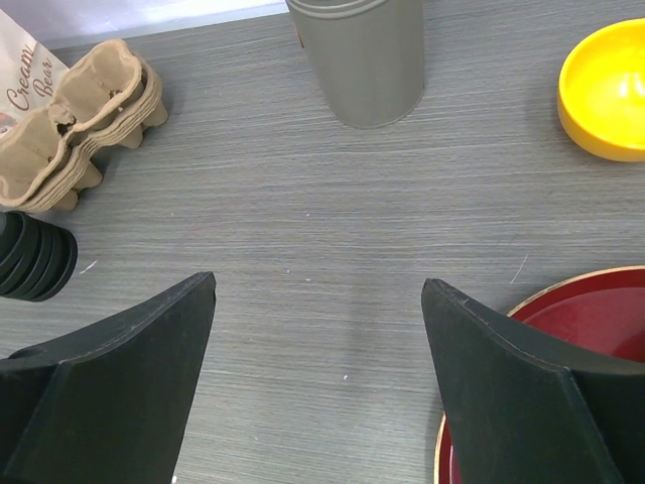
What depth would a depth sensor at the camera report for the spot at (58, 52) (mm)?
Answer:
~577 millimeters.
Estimate the distance from the camera to the spot at (368, 295). In mm, please.
Answer:
~342 millimeters.
The spot at (73, 313) further away than the spot at (463, 469)?
Answer:
Yep.
